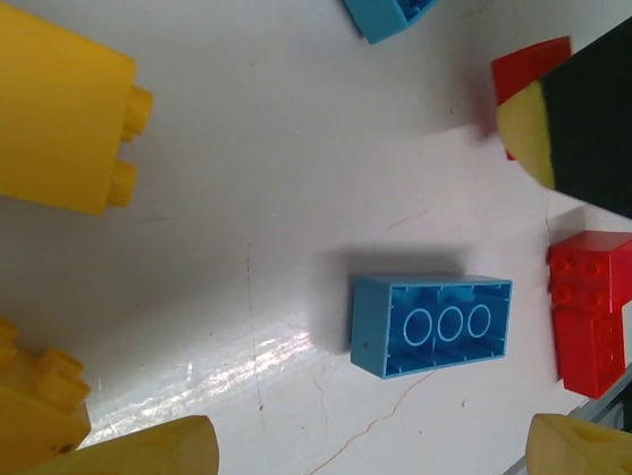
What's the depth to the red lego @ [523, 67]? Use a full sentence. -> The distance from the camera to the red lego @ [523, 67] is 16.1 centimetres.
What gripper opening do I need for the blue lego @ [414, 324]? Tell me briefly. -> The blue lego @ [414, 324] is roughly 3.3 centimetres across.
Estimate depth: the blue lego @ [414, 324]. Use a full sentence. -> The distance between the camera and the blue lego @ [414, 324] comes out to 15.9 centimetres.
